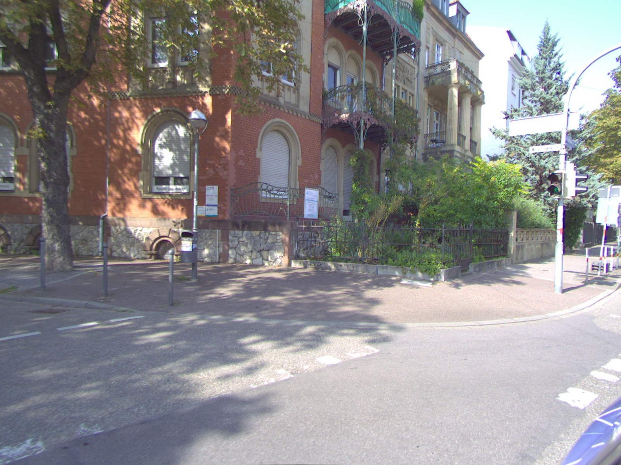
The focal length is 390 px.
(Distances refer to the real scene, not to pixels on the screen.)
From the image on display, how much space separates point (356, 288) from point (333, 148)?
9.02 m

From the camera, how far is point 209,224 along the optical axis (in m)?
11.9

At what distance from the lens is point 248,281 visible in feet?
28.9

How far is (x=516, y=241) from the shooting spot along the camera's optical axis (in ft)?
48.5

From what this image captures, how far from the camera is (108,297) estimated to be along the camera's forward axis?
688cm

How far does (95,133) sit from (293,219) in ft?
23.9

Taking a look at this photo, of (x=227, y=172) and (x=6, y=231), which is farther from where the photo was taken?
(x=6, y=231)

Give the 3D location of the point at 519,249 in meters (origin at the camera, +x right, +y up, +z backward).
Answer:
(8.19, -0.63, -15.37)

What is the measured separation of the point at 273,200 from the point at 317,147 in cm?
303

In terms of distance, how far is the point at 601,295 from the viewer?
9220 millimetres

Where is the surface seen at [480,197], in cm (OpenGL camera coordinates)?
(581, 115, -1337)

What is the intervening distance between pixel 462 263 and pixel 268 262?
556 cm

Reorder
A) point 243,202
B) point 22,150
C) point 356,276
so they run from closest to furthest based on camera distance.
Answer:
point 356,276
point 243,202
point 22,150

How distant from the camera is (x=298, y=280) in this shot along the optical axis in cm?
902

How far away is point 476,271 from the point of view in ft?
38.1

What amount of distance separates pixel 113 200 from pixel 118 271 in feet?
13.5

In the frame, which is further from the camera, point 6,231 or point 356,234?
point 6,231

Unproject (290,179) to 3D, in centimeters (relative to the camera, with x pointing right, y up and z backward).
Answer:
(-74, 186, -1405)

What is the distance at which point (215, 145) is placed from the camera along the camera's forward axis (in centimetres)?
1185

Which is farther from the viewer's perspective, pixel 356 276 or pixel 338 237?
pixel 338 237

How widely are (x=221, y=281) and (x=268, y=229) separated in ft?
10.2

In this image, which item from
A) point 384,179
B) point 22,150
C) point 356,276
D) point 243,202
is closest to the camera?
point 356,276

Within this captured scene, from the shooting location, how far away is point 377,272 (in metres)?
10.5
